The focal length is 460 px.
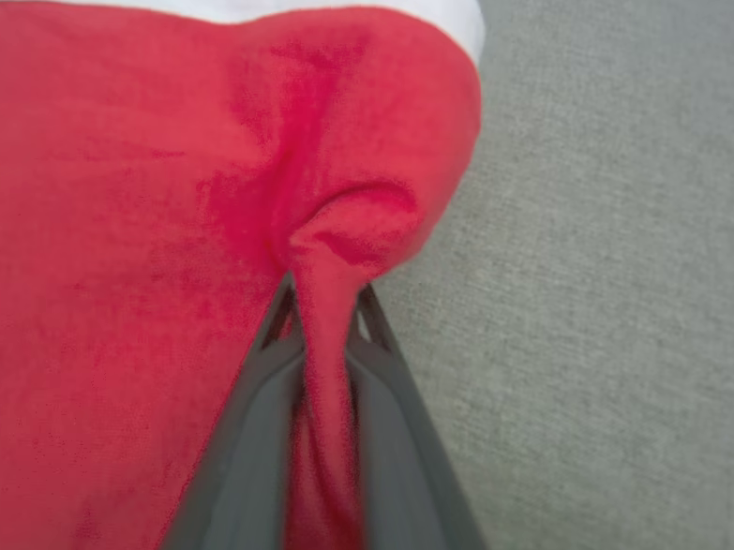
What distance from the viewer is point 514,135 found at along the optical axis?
15.9 cm

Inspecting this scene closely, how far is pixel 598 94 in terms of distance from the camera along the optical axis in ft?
0.556

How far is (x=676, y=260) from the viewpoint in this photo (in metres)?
0.147

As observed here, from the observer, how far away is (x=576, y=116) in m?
0.164

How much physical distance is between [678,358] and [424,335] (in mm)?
73

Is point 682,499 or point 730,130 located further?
point 730,130

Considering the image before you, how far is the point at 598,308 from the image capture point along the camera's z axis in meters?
0.140

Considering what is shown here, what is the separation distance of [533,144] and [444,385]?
0.288ft

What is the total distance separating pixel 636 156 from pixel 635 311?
5.6 cm

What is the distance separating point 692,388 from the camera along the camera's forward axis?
0.135 m

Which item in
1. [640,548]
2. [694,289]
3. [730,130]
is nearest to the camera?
[640,548]

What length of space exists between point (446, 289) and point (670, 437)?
0.071 metres

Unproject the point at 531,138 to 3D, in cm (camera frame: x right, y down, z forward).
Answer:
(5.6, -4.7, 15.9)

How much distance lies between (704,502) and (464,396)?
0.222 feet

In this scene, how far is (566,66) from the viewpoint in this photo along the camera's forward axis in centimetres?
17.4

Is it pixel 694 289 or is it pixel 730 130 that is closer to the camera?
pixel 694 289

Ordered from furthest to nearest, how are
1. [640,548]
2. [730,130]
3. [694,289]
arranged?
1. [730,130]
2. [694,289]
3. [640,548]

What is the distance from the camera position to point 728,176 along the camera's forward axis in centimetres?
16.1

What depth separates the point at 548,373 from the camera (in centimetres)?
13.3

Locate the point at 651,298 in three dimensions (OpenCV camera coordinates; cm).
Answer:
(8.5, 0.7, 14.2)

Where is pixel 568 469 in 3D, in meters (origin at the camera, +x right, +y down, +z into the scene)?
(0.053, 0.051, 0.125)

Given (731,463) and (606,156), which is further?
(606,156)

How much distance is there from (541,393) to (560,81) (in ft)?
0.373
